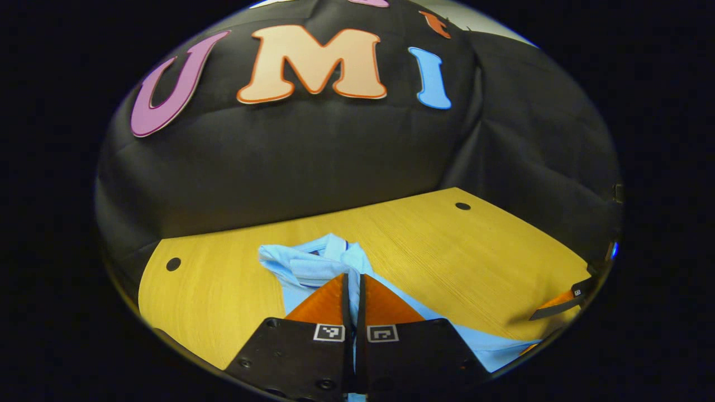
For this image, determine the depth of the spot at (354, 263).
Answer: 27.8cm from the camera.
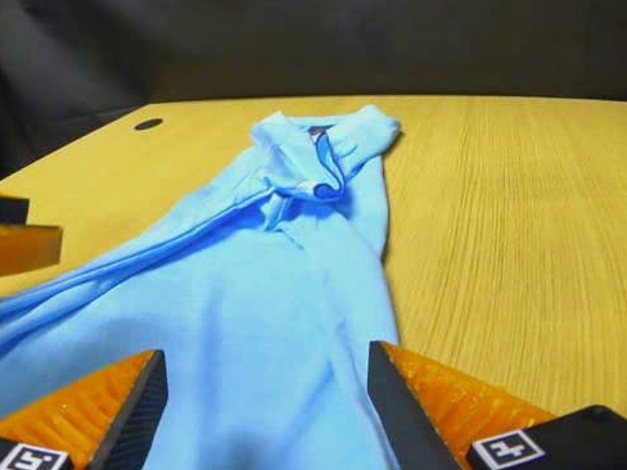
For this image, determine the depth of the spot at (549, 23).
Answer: 43.8cm from the camera.
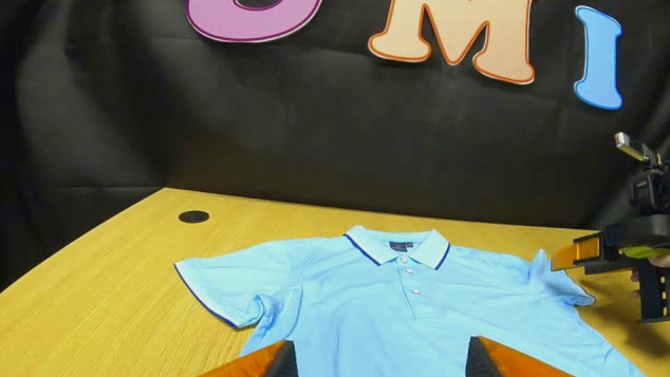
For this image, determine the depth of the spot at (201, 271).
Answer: 36.2cm from the camera.
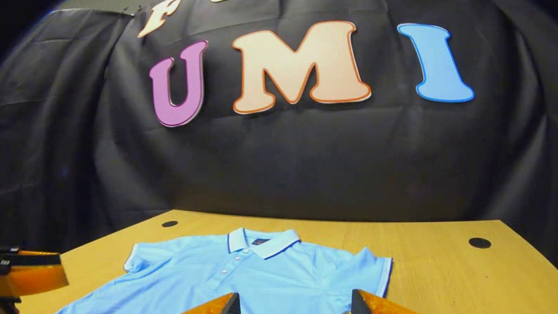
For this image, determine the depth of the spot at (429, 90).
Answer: 46.0cm from the camera.
